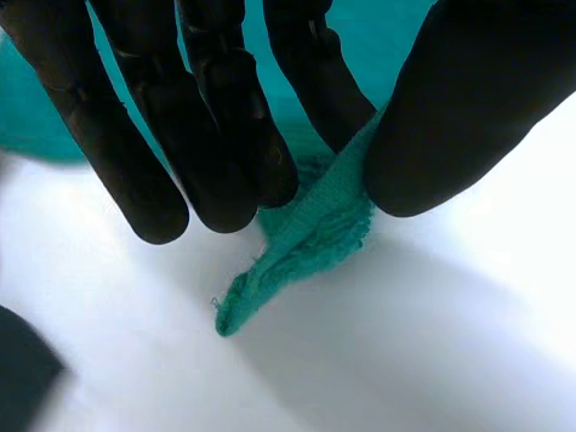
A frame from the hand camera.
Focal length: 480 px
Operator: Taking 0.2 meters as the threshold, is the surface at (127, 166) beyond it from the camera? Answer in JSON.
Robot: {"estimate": false}
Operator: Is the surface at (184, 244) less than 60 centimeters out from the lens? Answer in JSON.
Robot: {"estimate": true}
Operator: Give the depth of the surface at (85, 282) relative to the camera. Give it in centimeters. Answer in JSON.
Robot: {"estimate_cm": 25.0}
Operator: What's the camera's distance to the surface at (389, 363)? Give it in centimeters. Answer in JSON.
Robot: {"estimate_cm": 18.2}
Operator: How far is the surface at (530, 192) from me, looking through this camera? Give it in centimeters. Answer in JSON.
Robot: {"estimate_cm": 19.6}
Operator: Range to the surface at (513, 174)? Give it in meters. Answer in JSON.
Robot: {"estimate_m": 0.202}
